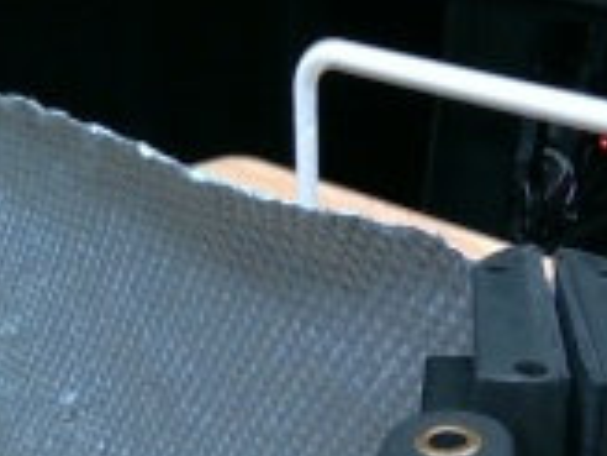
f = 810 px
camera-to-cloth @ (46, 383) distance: 18cm
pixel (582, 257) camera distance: 11cm
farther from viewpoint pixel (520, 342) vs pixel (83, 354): pixel (83, 354)
